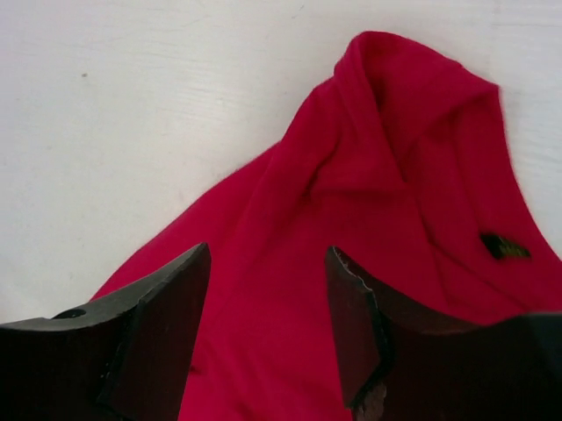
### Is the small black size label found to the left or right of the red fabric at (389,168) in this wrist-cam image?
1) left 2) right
2

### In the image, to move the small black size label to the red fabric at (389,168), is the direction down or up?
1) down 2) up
2

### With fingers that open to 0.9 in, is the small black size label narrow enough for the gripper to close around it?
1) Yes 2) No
1

